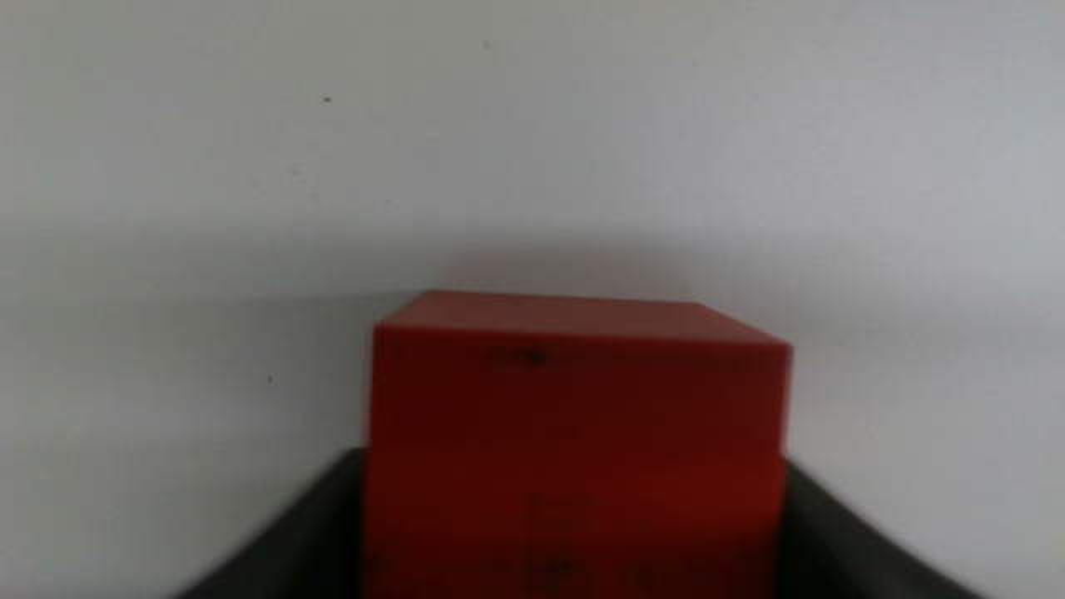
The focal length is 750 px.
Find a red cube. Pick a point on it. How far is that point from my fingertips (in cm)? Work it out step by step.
Where the fingertips would meet: at (568, 506), depth ~ 11.9 cm
Red cube: at (573, 448), depth ~ 9.5 cm
Forward = object depth - fingertip depth = 9.5 - 11.9 = -2.4 cm
Right of the fingertips ~ -0.1 cm
Down from the fingertips ~ -1.4 cm
Distance = sqrt(forward**2 + right**2 + down**2) = sqrt((-2.4)**2 + (-0.1)**2 + (-1.4)**2) = 2.8 cm
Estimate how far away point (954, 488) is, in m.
0.146
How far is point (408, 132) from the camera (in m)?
0.137
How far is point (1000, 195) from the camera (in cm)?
14.2
